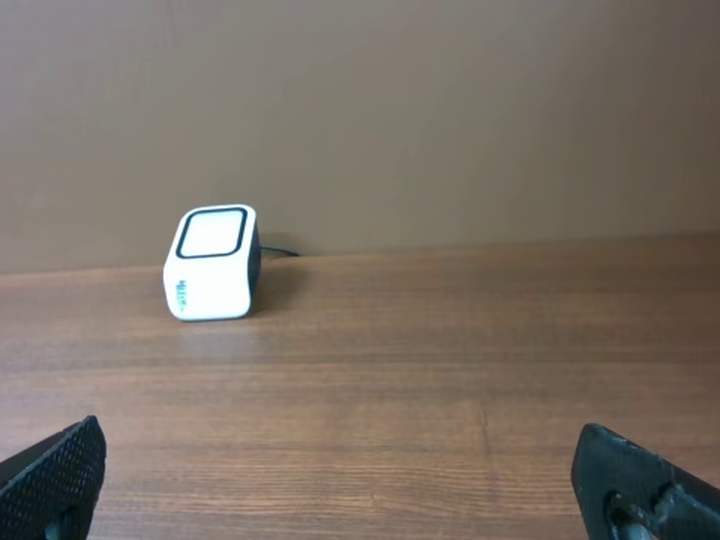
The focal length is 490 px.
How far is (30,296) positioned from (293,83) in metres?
0.430

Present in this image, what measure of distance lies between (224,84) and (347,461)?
439mm

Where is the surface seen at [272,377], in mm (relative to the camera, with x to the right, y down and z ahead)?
(-77, 94, 422)

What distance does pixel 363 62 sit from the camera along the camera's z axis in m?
0.542

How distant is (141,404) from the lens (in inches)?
15.77

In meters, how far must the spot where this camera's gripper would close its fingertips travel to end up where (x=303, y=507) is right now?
0.238

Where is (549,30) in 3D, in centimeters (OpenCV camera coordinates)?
(20.1, -25.5, 52.2)

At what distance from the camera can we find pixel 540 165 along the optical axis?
0.587 metres

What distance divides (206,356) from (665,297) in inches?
17.87

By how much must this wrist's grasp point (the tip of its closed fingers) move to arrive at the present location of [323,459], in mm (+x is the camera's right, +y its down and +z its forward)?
(-21, 96, 240)

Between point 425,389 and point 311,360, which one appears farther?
point 311,360

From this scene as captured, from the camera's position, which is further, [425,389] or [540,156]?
[540,156]

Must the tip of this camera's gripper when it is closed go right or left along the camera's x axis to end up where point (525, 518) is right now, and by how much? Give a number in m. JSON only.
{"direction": "right", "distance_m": 0.101}

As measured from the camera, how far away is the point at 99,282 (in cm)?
62.5

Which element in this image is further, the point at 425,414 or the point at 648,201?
the point at 648,201

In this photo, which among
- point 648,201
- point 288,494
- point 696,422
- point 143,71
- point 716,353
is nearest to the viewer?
point 288,494

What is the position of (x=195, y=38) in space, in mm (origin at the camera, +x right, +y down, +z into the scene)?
(-185, -260, 535)

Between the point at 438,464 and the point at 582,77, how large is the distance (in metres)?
0.447

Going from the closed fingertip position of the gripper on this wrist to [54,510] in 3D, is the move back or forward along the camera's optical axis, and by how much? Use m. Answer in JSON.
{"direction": "back", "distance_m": 0.017}

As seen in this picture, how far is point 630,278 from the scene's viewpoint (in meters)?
0.532

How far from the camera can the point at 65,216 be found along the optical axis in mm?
639

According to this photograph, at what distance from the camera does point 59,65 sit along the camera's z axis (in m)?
0.552

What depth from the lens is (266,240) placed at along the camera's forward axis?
0.645 metres

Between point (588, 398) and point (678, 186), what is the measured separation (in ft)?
1.185

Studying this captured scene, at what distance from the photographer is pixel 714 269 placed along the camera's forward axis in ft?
1.754

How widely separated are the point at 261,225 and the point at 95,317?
227 mm

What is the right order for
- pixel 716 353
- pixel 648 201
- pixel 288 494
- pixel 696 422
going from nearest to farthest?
pixel 288 494, pixel 696 422, pixel 716 353, pixel 648 201
